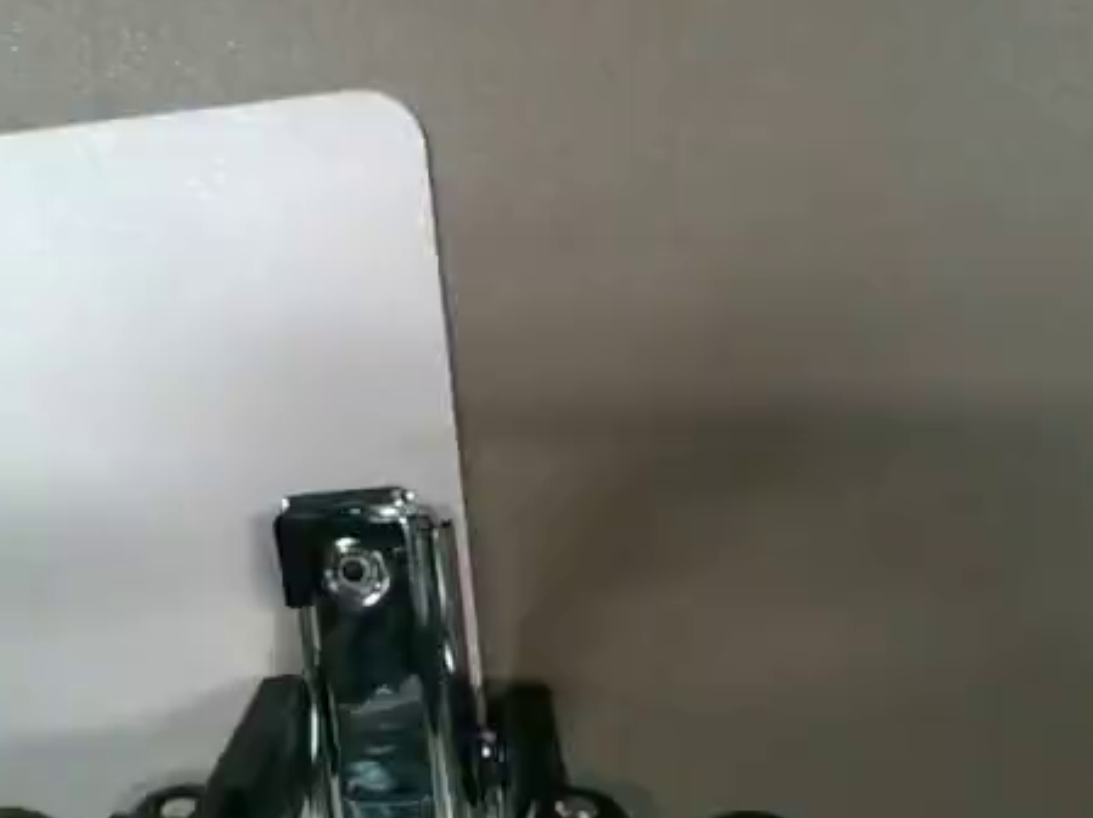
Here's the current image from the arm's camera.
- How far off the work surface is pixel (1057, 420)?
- About 0.0 cm.
